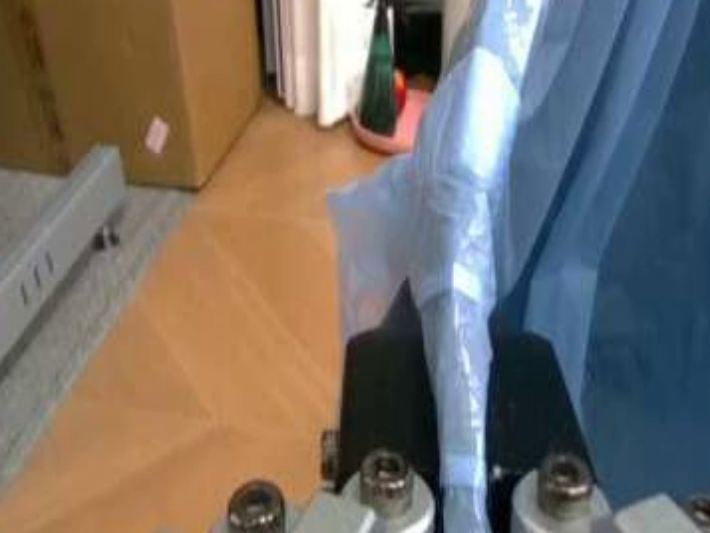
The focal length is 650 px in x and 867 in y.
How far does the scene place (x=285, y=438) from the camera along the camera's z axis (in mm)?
757

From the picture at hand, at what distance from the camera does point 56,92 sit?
1.143 metres

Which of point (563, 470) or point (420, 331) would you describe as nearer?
point (563, 470)

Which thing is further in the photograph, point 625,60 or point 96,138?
point 96,138

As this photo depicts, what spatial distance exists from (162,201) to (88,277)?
19.3cm

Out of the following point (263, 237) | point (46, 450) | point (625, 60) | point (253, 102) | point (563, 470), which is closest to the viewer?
point (563, 470)

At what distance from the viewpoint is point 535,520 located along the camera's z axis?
0.087 metres

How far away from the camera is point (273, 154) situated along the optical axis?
4.165 feet

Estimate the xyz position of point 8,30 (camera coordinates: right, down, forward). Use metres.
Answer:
(-0.576, -0.293, 1.113)

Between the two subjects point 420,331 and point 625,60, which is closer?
point 420,331

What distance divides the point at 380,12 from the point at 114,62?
47.2 centimetres

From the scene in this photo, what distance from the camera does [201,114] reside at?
45.26 inches

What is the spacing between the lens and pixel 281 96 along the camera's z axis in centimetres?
141.3

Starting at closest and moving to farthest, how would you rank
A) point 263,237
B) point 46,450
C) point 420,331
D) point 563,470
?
1. point 563,470
2. point 420,331
3. point 46,450
4. point 263,237

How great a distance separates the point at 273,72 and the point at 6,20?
51.0cm

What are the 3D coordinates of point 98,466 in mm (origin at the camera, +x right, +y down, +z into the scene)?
(-291, 171, 733)

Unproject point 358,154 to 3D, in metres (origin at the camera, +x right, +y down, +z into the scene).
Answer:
(0.009, -0.162, 1.263)

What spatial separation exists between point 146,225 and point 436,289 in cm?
105.4

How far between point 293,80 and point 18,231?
0.568 m

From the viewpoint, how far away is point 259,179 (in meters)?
1.194

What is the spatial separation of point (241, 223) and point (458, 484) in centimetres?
102.1

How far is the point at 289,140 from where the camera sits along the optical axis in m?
1.306

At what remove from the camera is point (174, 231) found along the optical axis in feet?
3.549
